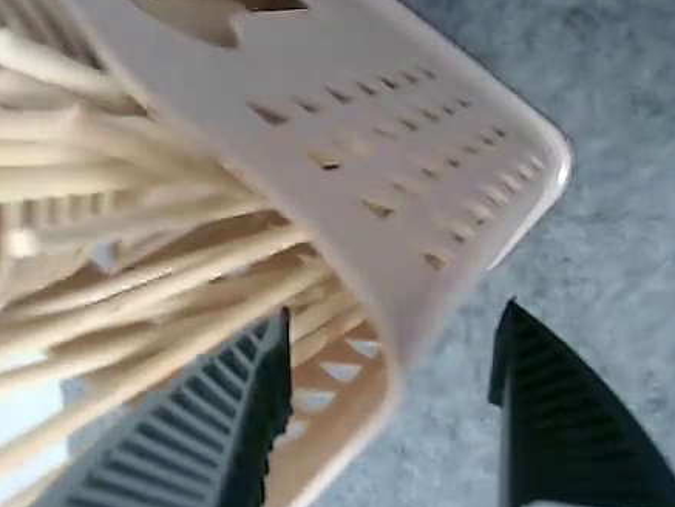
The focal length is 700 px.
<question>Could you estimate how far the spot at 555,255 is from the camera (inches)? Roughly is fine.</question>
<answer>10 in.</answer>
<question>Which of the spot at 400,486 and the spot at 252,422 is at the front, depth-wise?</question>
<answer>The spot at 252,422.</answer>
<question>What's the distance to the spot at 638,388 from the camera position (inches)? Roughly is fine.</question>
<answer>10 in.</answer>
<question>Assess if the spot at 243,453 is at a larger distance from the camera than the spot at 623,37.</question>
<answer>No.</answer>
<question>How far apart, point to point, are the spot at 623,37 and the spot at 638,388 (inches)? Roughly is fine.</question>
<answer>5 in.</answer>
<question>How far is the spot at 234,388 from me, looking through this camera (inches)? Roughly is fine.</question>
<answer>4 in.</answer>
